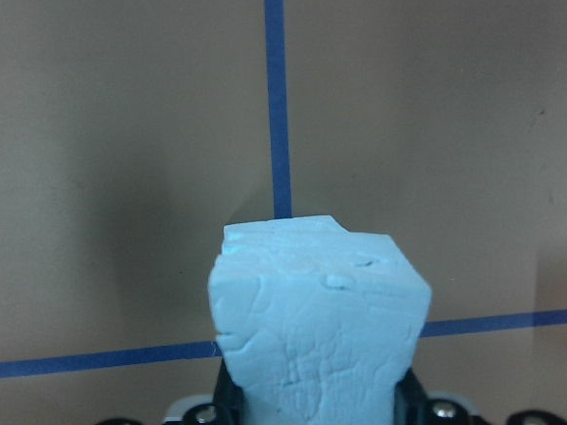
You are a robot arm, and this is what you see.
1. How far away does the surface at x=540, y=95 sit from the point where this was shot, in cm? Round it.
Relative to the camera, the surface at x=540, y=95 sits at a depth of 26 centimeters.
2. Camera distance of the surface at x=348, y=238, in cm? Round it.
From the viewpoint of this photo, the surface at x=348, y=238 is 17 centimeters away.
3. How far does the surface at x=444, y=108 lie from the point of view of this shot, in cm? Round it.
Looking through the camera, the surface at x=444, y=108 is about 26 centimeters away.
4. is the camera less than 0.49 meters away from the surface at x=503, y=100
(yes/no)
yes
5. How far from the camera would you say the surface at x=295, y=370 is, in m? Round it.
The surface at x=295, y=370 lies at roughly 0.13 meters from the camera.
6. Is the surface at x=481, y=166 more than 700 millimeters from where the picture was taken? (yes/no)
no
